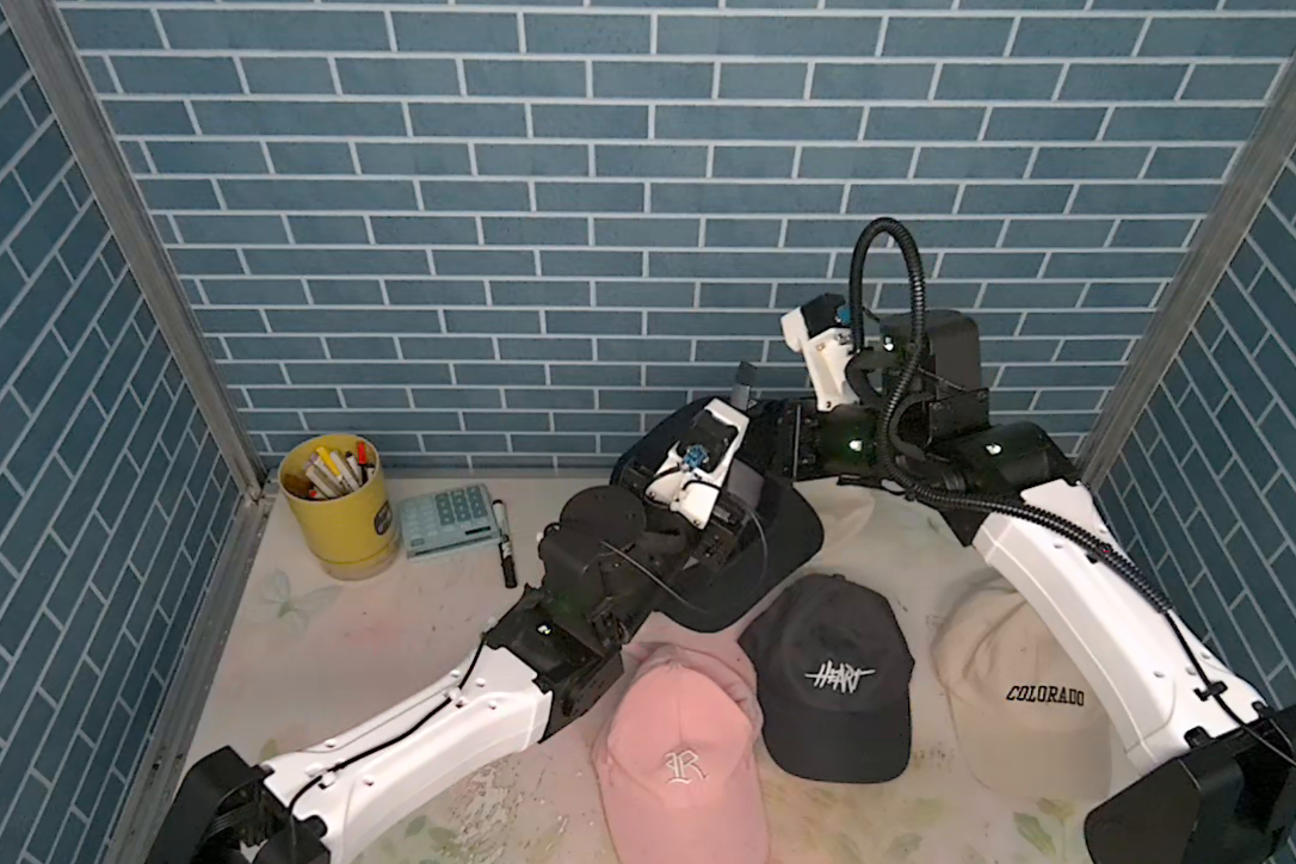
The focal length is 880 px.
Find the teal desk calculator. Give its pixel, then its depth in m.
(434, 523), 1.149 m
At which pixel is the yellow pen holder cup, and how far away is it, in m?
(333, 487), 1.070 m
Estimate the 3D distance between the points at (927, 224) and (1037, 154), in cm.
12.4
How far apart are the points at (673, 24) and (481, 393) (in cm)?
50.5
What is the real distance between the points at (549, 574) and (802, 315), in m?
0.309
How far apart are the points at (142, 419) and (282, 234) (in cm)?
26.5
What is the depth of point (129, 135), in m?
0.902
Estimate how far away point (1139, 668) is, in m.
0.495
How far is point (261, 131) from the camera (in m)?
0.904
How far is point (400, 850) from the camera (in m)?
0.899
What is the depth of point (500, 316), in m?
1.074
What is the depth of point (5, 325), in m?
0.784
